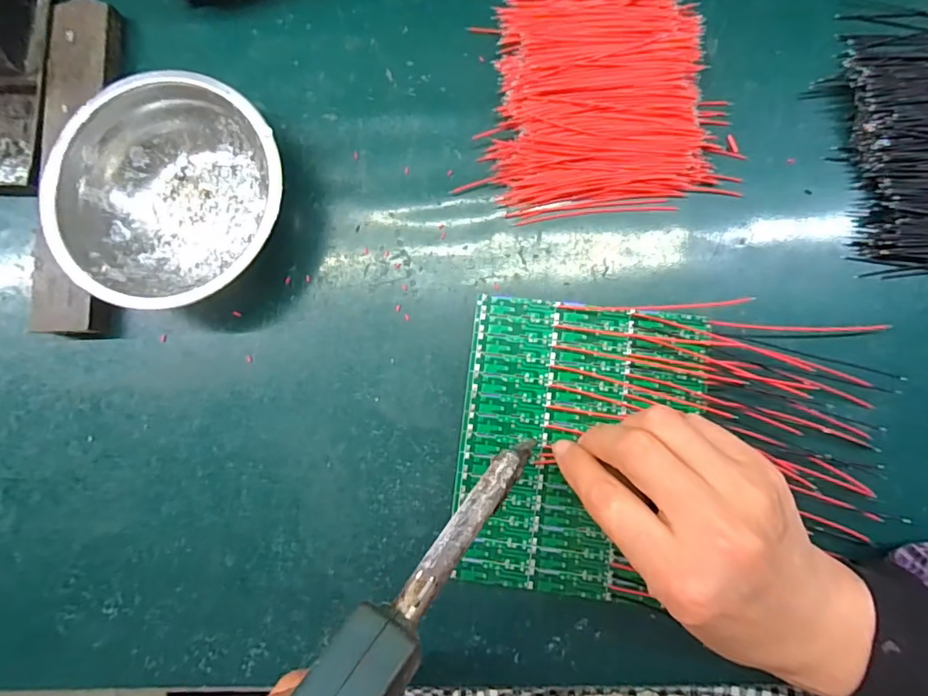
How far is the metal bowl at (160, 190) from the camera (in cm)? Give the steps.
Endpoints: (38, 190), (283, 190)
True size ≈ 13.8 cm
Apparent size = 283 - 38 = 245 px
Focal length ≈ 520 px
Depth = focal length * true size / apparent size = 520 * 13.8 / 245 = 29.3 cm
